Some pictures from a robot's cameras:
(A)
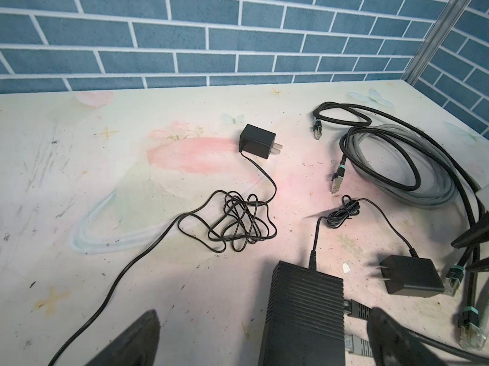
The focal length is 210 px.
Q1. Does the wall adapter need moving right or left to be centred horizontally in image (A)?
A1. left

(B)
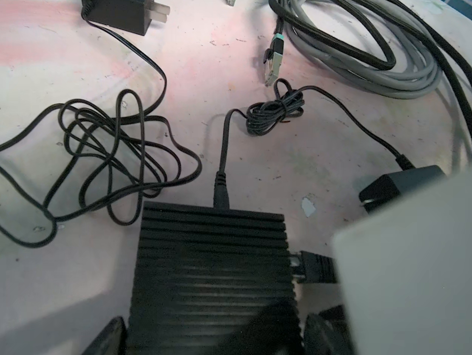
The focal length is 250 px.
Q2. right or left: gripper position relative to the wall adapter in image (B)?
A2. right

